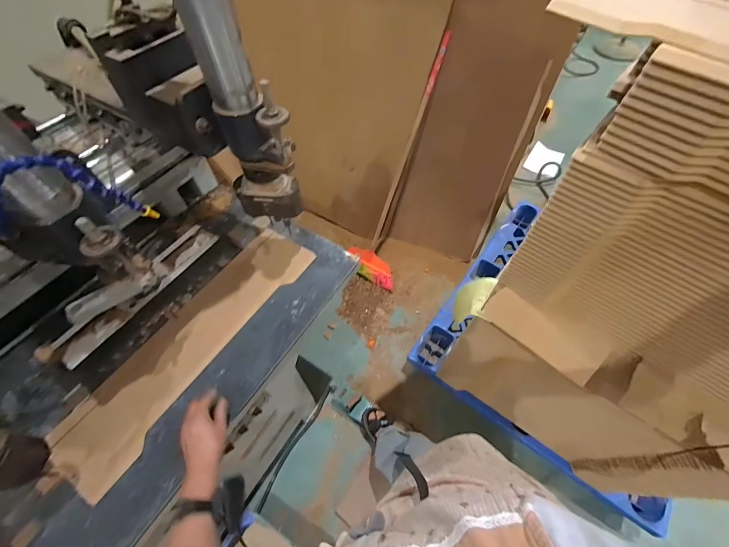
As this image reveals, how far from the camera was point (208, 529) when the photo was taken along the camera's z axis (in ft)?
1.521

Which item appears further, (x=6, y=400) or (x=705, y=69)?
(x=6, y=400)

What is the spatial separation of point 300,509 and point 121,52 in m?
1.486

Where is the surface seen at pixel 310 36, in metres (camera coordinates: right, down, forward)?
(-0.260, -1.134, 1.565)

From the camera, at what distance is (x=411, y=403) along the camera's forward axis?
56.06 inches

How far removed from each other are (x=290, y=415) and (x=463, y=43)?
192.4 cm

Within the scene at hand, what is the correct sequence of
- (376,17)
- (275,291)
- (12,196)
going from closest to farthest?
(12,196) → (275,291) → (376,17)

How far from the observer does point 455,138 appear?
1.857 metres

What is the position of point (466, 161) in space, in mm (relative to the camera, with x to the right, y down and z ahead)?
(587, -642, 1872)

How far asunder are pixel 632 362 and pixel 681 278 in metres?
0.239

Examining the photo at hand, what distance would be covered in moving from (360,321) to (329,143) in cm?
96.0

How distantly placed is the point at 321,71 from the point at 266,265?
4.111 feet

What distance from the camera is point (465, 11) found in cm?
159.1

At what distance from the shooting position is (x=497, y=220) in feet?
7.112

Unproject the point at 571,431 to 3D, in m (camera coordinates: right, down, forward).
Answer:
(1.069, 0.815, 1.689)

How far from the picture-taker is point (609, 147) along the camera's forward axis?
1.516ft

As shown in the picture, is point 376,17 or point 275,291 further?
point 376,17

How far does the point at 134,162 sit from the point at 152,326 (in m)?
0.411

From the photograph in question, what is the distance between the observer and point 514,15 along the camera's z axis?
1.542 meters

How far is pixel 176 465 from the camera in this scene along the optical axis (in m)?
0.632

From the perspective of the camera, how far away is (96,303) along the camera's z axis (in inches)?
21.07

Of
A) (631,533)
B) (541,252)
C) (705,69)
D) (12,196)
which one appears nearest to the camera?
(705,69)

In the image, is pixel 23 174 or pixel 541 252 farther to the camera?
pixel 541 252
